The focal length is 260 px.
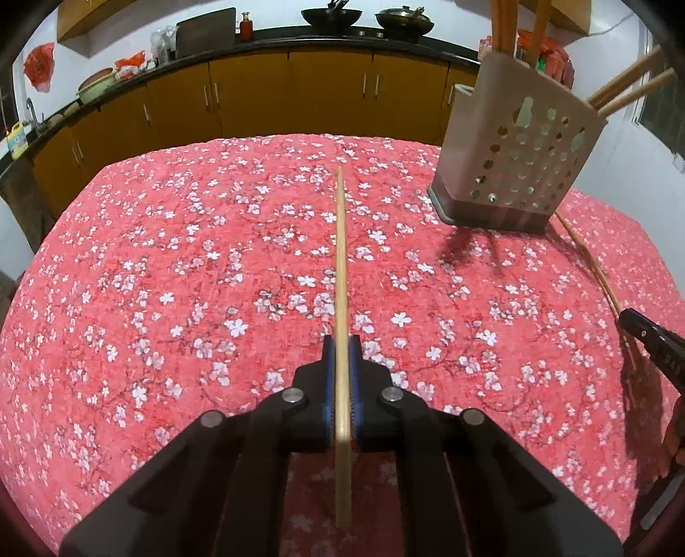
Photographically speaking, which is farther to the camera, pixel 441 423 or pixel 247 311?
pixel 247 311

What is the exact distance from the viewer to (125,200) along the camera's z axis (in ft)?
0.68

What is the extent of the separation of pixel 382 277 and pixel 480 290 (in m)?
0.07

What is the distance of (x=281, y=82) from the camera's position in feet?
3.08

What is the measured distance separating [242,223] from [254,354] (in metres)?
0.10

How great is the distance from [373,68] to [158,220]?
1208 mm

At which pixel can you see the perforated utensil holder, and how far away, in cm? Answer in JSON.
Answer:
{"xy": [513, 163], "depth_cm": 15.2}

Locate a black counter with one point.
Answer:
(299, 36)

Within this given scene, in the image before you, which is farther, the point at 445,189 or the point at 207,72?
the point at 207,72

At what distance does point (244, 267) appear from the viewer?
16.1 cm

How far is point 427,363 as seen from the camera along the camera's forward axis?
130mm

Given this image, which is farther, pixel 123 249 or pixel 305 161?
pixel 305 161

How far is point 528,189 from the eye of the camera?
17.4 cm

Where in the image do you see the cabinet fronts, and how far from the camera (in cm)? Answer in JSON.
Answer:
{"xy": [256, 99], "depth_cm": 98.9}

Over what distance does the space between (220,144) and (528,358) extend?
379 mm

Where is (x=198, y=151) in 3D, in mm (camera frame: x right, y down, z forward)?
(-181, -162, 268)

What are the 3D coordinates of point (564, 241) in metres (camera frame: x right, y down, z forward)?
(0.244, -0.042, 0.209)

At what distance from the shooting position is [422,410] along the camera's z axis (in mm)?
70

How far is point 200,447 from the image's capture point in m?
0.05

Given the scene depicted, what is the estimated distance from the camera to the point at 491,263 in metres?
0.18
